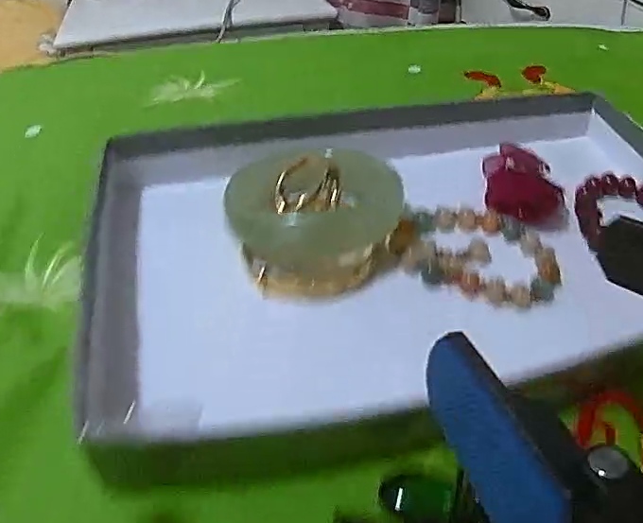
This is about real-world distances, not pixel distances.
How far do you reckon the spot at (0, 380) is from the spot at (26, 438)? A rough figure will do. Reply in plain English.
Best guess: 3 centimetres.

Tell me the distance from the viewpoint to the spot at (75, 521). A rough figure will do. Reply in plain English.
15 centimetres or so.

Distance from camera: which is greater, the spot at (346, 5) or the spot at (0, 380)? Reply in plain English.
The spot at (346, 5) is farther.

